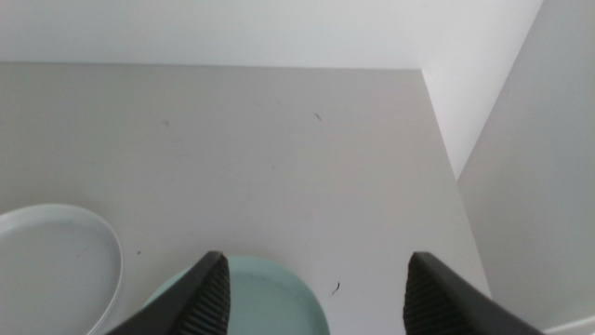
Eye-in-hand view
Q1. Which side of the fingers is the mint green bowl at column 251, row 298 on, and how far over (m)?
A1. 0.055m to the left

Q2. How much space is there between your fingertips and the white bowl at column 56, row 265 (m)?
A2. About 0.425m

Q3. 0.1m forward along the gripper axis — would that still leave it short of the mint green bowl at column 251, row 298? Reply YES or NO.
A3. YES

